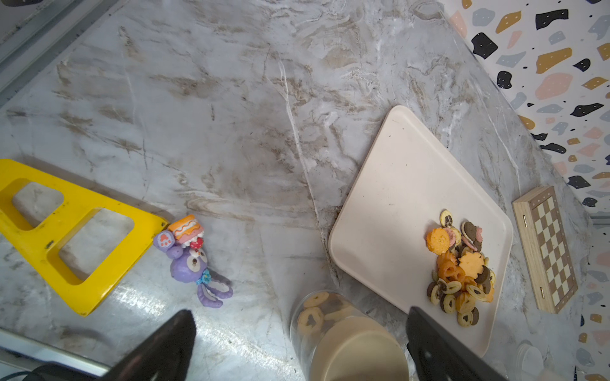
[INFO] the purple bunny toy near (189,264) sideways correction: left: 104 millimeters
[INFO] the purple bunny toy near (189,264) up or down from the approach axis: down
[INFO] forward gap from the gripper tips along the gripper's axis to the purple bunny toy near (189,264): 89 millimeters
